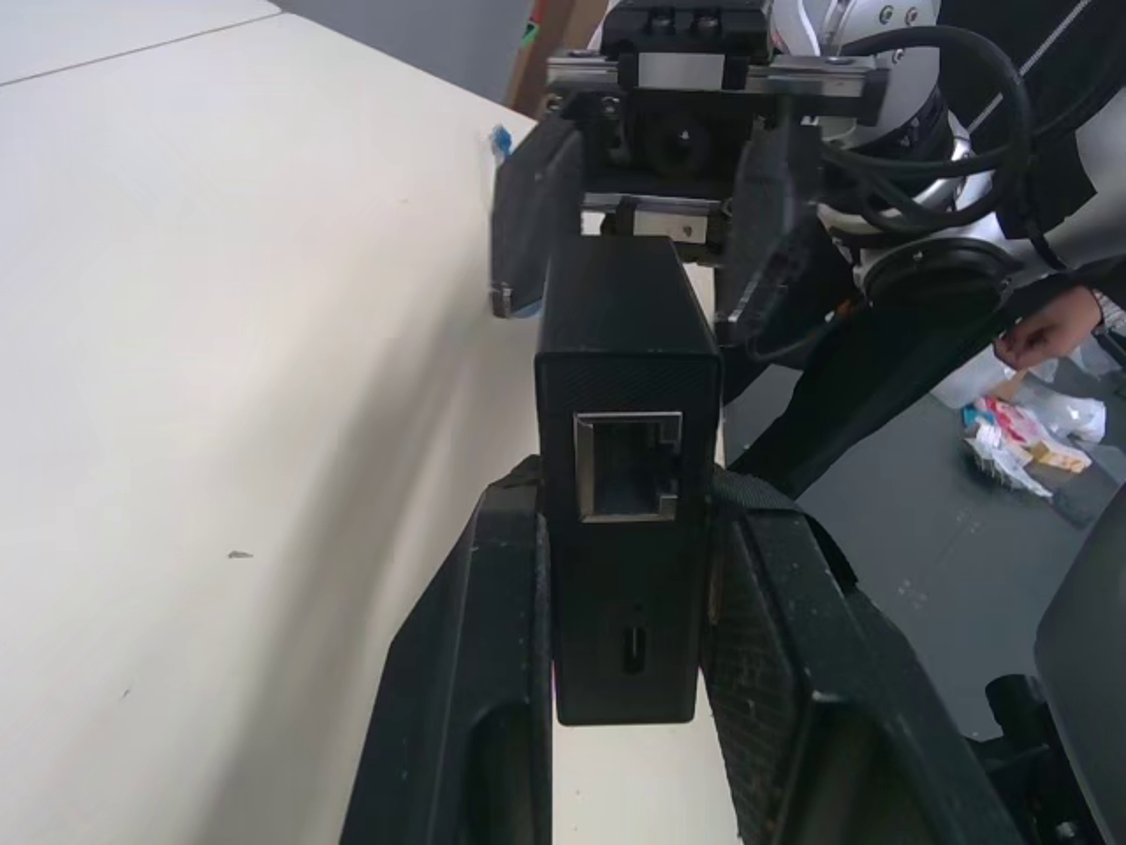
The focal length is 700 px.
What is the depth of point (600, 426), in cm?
7.8
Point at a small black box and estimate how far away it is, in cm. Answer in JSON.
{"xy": [627, 361], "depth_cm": 7.4}
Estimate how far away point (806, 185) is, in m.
0.127
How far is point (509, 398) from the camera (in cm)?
29.7
